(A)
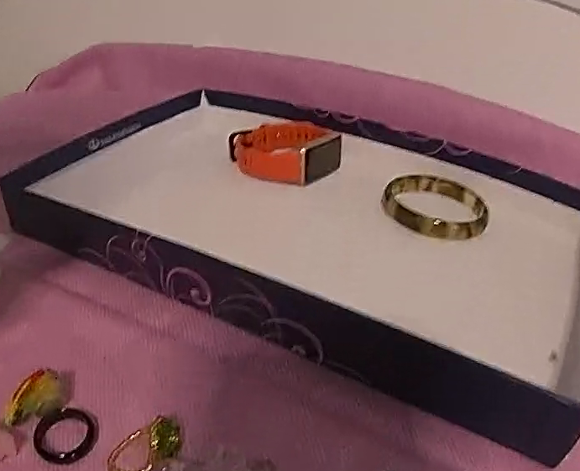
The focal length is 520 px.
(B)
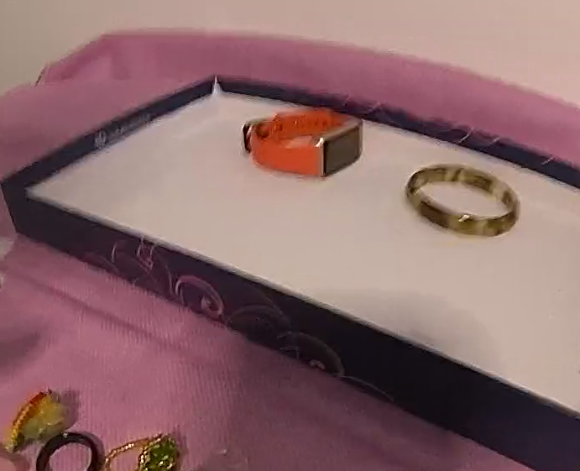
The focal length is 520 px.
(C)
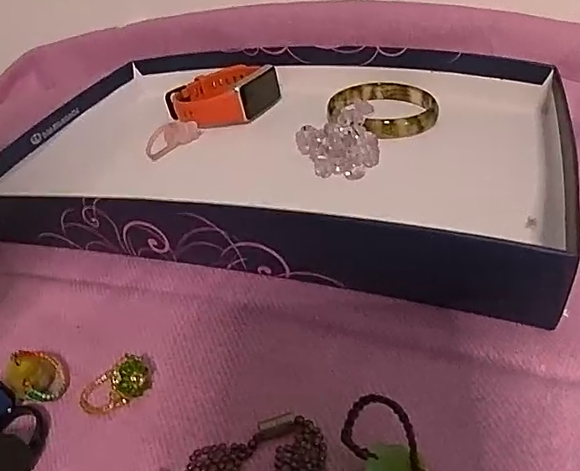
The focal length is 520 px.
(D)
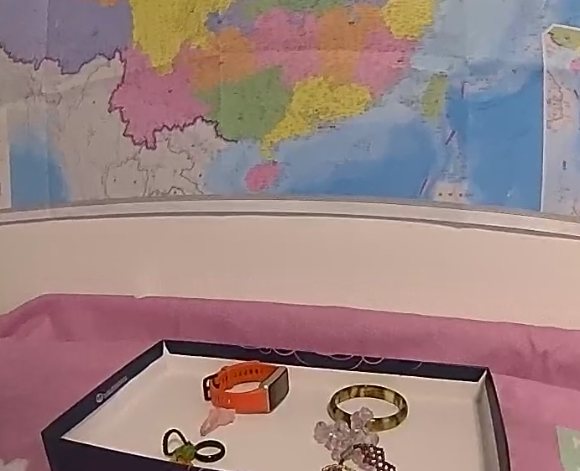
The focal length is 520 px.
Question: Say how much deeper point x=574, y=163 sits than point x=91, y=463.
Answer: ~160 mm

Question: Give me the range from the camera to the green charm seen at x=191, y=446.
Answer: ~319 mm

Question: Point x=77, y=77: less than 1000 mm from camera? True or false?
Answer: True

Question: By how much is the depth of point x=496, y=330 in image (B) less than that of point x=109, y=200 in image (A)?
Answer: 98 mm

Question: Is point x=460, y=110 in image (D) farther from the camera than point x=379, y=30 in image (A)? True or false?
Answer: True

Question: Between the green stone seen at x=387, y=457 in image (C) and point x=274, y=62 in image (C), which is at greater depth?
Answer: Point x=274, y=62 in image (C)

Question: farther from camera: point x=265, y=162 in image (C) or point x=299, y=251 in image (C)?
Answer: Point x=265, y=162 in image (C)

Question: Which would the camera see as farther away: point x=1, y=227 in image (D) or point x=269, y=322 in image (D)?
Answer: Point x=1, y=227 in image (D)

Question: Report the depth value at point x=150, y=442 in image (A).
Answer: ~149 mm

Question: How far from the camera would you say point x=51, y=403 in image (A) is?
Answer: ~156 mm

